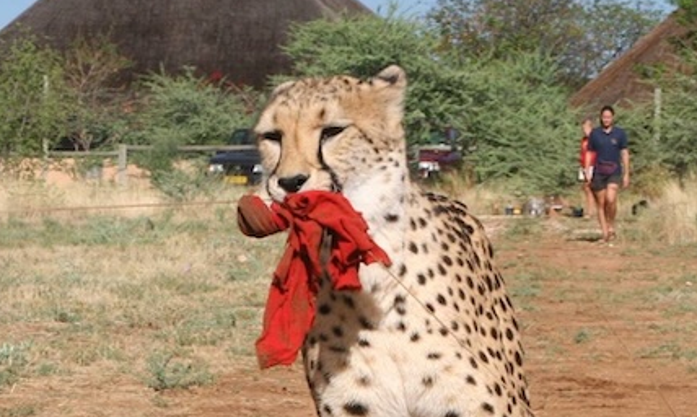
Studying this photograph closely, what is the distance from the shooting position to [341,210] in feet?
12.5

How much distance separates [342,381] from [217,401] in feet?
17.5

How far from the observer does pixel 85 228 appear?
2087 cm

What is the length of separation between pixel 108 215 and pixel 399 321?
19.4m

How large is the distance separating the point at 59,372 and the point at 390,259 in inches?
251

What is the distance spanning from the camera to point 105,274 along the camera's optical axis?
51.6 ft

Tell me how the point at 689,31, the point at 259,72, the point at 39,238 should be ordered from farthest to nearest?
the point at 259,72 > the point at 689,31 > the point at 39,238

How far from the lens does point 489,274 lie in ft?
15.1

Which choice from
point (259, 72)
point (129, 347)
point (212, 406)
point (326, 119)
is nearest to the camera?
point (326, 119)

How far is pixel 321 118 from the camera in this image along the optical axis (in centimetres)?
391

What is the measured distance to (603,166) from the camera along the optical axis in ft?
65.6

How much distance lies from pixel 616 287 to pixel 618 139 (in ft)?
15.6

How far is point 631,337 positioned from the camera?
467 inches

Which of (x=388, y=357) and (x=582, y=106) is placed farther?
(x=582, y=106)

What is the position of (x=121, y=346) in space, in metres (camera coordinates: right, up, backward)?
(-1.36, -0.83, -11.16)

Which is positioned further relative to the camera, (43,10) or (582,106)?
(43,10)

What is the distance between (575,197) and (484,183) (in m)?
1.48

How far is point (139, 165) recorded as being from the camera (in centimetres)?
3188

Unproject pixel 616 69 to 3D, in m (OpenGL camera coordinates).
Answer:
(6.12, 3.19, -41.98)

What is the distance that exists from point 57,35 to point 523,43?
14345 mm

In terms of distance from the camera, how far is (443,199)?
15.0 ft

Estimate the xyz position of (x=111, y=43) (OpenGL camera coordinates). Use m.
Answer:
(-5.83, 4.06, -46.30)
